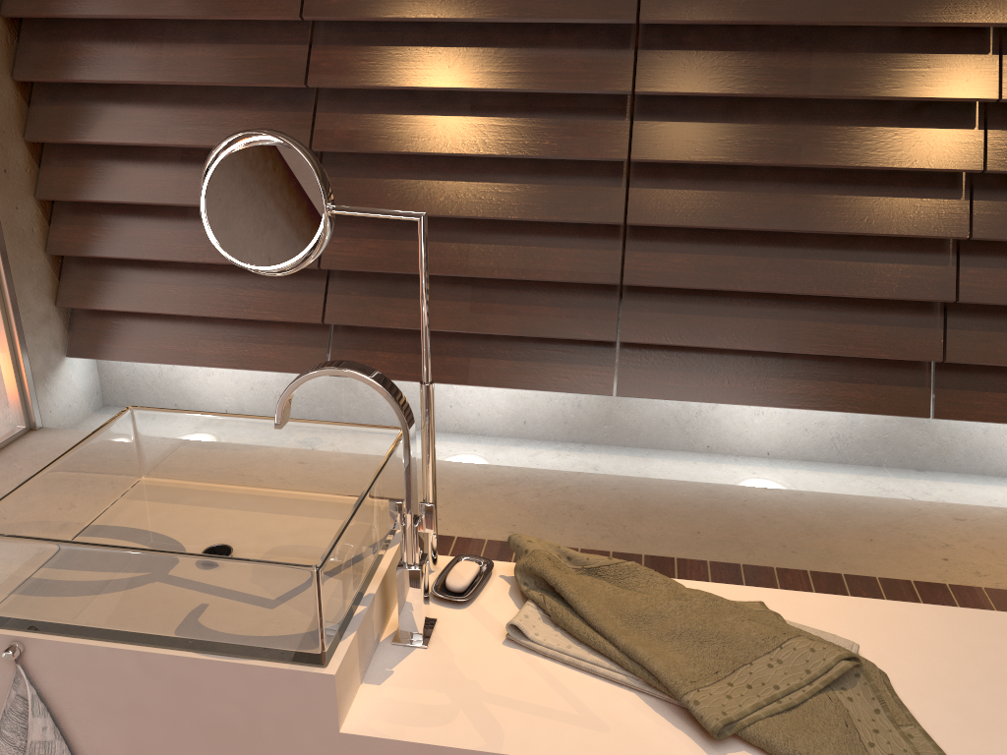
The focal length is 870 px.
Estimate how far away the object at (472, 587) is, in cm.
119.4
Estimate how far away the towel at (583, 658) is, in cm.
107.2
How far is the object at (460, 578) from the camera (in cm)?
119.1
